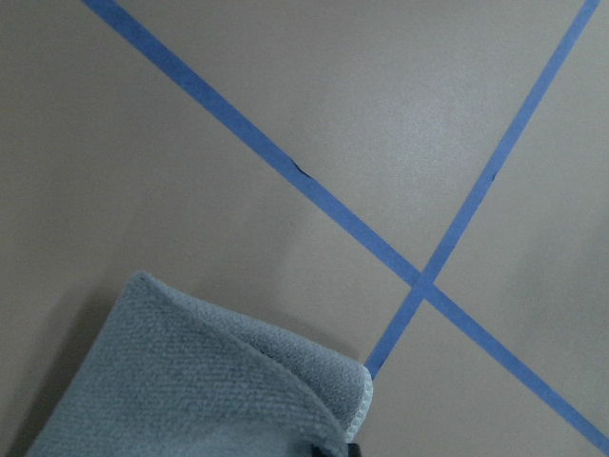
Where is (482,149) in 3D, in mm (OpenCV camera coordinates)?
(109, -49, 269)

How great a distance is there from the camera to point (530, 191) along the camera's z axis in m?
0.28

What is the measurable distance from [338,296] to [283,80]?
11.5 cm

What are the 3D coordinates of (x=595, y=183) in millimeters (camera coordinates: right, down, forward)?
(200, -32, 303)

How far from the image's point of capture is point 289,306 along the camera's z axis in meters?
0.22

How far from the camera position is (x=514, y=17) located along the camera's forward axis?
0.917ft

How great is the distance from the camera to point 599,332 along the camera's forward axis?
0.992 ft

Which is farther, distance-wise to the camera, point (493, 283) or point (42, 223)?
point (493, 283)

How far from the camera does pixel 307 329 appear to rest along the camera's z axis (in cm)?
22.7

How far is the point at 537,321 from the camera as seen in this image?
0.926ft

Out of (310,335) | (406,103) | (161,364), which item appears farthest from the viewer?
(406,103)

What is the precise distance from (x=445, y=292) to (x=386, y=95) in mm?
118

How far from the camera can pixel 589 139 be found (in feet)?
0.99

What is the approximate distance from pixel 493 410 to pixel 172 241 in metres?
0.21

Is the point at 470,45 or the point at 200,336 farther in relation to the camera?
the point at 470,45

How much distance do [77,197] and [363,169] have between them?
0.460ft

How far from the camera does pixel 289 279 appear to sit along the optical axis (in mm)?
224

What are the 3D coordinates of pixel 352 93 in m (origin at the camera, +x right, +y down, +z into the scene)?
(0.026, -0.074, 0.239)

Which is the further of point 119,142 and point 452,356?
point 452,356

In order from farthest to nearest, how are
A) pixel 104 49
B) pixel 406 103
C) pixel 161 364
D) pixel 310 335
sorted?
pixel 406 103, pixel 310 335, pixel 104 49, pixel 161 364

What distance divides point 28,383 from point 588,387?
33.1cm

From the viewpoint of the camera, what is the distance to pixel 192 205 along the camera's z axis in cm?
20.8
